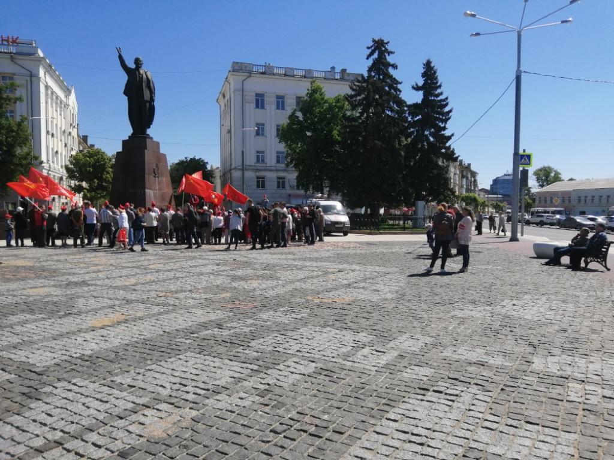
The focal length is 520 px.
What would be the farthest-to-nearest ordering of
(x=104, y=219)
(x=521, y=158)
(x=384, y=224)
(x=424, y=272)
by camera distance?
(x=384, y=224)
(x=521, y=158)
(x=104, y=219)
(x=424, y=272)

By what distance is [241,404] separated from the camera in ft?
13.6

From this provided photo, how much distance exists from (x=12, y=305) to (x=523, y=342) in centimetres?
749

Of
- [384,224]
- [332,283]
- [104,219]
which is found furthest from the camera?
[384,224]

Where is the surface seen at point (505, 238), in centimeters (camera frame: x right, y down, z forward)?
(1148, 47, 2992)

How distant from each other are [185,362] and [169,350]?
51 centimetres

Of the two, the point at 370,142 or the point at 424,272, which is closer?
the point at 424,272

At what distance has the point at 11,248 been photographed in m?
20.0

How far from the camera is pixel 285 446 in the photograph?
136 inches

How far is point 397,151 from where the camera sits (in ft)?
136

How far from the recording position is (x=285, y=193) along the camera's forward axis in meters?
61.2

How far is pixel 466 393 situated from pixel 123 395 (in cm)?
288

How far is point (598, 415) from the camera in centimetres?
394

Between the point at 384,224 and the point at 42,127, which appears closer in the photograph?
the point at 384,224

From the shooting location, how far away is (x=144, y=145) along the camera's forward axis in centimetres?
2308

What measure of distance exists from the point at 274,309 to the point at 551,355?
393cm

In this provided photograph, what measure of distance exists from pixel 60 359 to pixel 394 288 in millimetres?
6482

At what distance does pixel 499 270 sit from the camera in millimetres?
13438

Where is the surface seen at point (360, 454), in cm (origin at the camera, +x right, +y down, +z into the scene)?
(35, 145, 334)

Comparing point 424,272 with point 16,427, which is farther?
point 424,272

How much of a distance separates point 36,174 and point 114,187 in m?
3.34

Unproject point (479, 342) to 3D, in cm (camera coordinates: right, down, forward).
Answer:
(202, 132, 604)

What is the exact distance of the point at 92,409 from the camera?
401cm
